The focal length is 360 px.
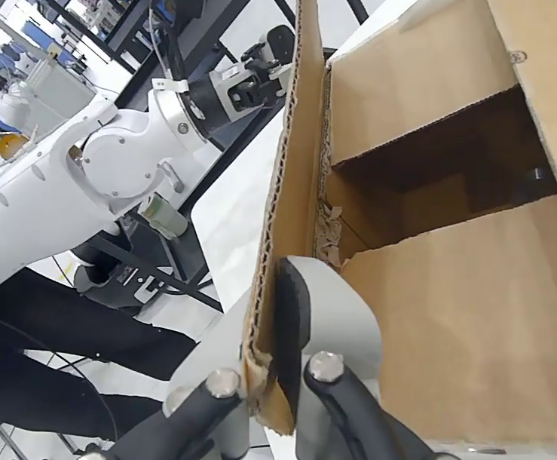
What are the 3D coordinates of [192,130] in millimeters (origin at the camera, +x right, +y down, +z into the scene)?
(-95, -102, 406)

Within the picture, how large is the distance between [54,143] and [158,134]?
0.102 m

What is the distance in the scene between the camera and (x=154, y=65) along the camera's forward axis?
0.911 m

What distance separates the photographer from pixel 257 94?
0.389 meters

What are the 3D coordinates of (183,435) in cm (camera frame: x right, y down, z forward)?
(-1.9, 4.2, 6.9)

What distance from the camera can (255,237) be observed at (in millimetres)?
543

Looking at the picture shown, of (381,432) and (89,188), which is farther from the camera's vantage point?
(89,188)

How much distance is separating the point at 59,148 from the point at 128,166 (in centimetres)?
6.7

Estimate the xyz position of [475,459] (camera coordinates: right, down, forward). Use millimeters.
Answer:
(143, 170, 241)

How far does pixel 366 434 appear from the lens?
6.7cm

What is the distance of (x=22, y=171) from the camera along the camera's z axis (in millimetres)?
374

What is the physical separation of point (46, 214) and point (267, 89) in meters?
0.271

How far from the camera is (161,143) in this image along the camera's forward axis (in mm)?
404

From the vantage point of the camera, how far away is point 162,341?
1031mm

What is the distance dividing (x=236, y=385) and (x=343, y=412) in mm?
24

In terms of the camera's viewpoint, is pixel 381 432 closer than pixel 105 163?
Yes

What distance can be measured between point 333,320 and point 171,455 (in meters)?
0.047

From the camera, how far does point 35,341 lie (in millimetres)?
752

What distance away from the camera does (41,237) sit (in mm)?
409

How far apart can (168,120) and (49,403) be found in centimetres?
66.0
